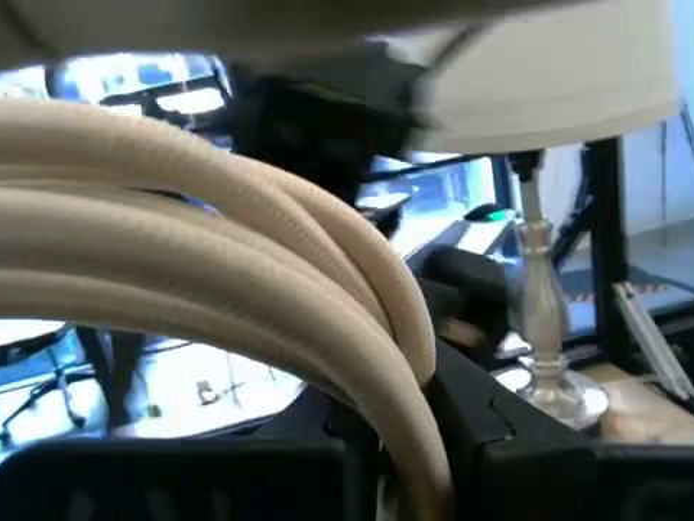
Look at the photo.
What's the distance to the spot at pixel column 71, row 377 from the camera position? A rough figure will do.

Approximately 118 inches.

Depth reading at the spot at pixel column 528, row 313? A rough figure will do.

Approximately 20 inches.

Would the spot at pixel column 642, row 60 be more than 30 inches from the camera in this shot? True or false?

False.

What's the distance from my viewpoint to the spot at pixel column 609, row 99? A rough figure will do.

Approximately 14 inches.

For this image, determine the depth of the spot at pixel column 9, row 424. A rough figure will do.

Approximately 109 inches.

